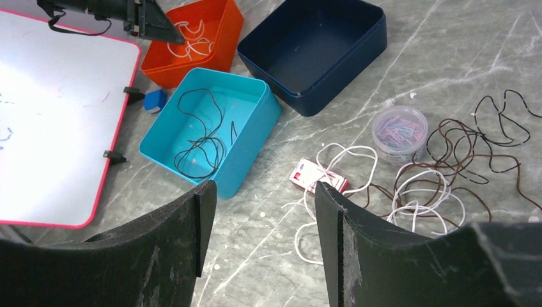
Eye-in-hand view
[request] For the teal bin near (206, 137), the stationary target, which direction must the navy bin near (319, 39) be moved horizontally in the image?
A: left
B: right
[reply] A
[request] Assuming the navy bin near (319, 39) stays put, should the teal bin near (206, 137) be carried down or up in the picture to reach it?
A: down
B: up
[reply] B
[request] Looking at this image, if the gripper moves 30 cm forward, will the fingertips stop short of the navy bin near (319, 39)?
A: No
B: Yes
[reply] B
